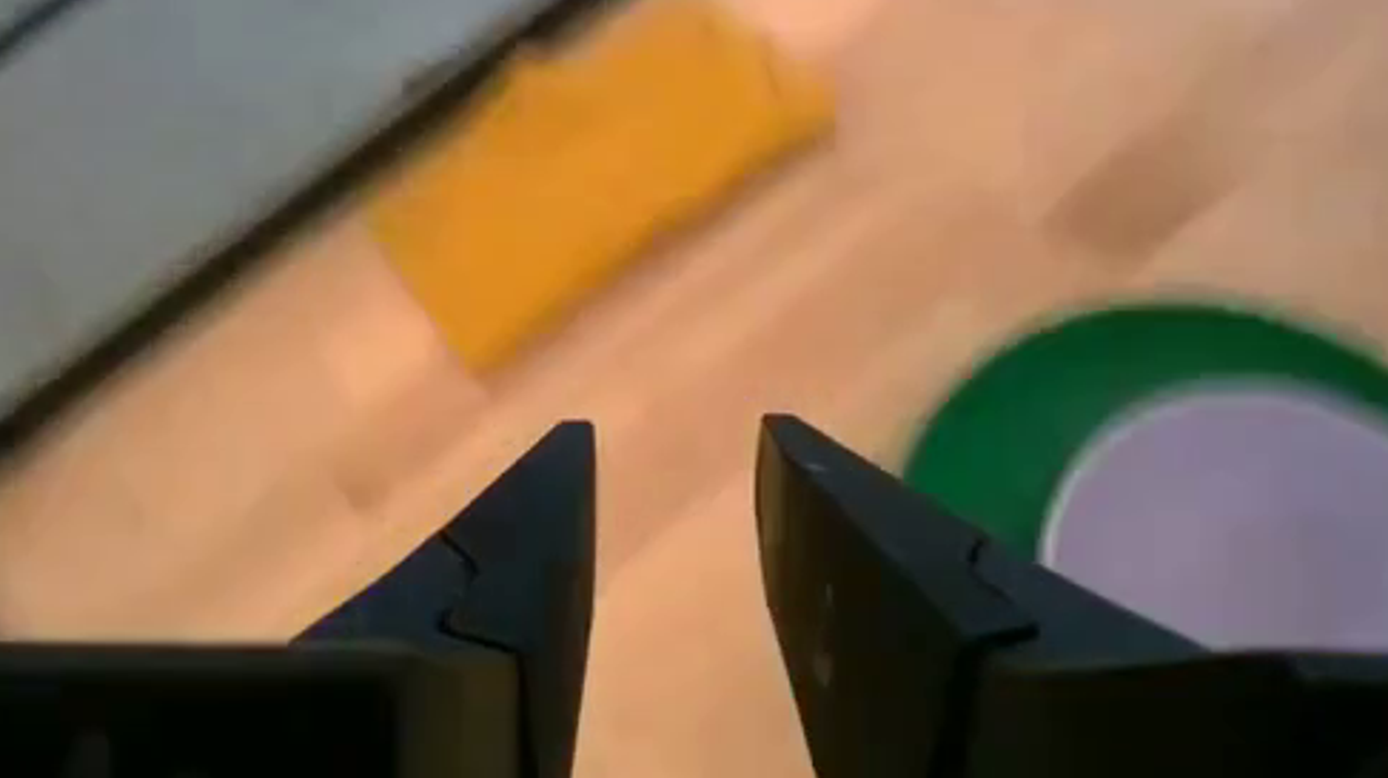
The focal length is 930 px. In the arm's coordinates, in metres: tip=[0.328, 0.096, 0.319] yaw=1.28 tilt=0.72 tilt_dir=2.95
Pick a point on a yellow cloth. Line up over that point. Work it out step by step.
Yellow cloth: at (597, 163)
Where the gripper would land: (657, 615)
Offset right in the picture ~ -0.024 m
Offset up in the picture ~ 0.220 m
Picture right, in the arm's axes = (cos(yaw), sin(yaw)) = (cos(1.28), sin(1.28)) = (0.287, 0.958)
Picture up, in the arm's axes = (-sin(yaw), cos(yaw)) = (-0.958, 0.287)
Move = offset right * picture right + offset up * picture up = -0.024 * (0.287, 0.958) + 0.220 * (-0.958, 0.287) = (-0.218, 0.040) m
New position = tip + move = (0.328, 0.096) + (-0.218, 0.040) = (0.110, 0.136) m
Distance to move = sqrt((-0.218)**2 + 0.040**2) = 0.222 m
Already lined up (within 0.02 m)? 0.222 >= 0.02, so no
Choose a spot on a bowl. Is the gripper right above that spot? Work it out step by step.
Bowl: at (1261, 511)
Where the gripper would land: (657, 615)
Offset right in the picture ~ 0.235 m
Offset up in the picture ~ 0.034 m
Picture right, in the arm's axes = (cos(yaw), sin(yaw)) = (cos(1.28), sin(1.28)) = (0.287, 0.958)
Picture up, in the arm's axes = (-sin(yaw), cos(yaw)) = (-0.958, 0.287)
Move = offset right * picture right + offset up * picture up = 0.235 * (0.287, 0.958) + 0.034 * (-0.958, 0.287) = (0.035, 0.235) m
New position = tip + move = (0.328, 0.096) + (0.035, 0.235) = (0.363, 0.331) m
Distance to move = sqrt(0.035**2 + 0.235**2) = 0.238 m
Lined up (within 0.02 m)? 0.238 >= 0.02, so no
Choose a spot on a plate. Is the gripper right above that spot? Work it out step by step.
Plate: at (1018, 397)
Where the gripper would land: (657, 615)
Offset right in the picture ~ 0.162 m
Offset up in the picture ~ 0.089 m
Picture right, in the arm's axes = (cos(yaw), sin(yaw)) = (cos(1.28), sin(1.28)) = (0.287, 0.958)
Picture up, in the arm's axes = (-sin(yaw), cos(yaw)) = (-0.958, 0.287)
Move = offset right * picture right + offset up * picture up = 0.162 * (0.287, 0.958) + 0.089 * (-0.958, 0.287) = (-0.039, 0.181) m
New position = tip + move = (0.328, 0.096) + (-0.039, 0.181) = (0.289, 0.277) m
Distance to move = sqrt((-0.039)**2 + 0.181**2) = 0.185 m
Lined up (within 0.02 m)? 0.185 >= 0.02, so no
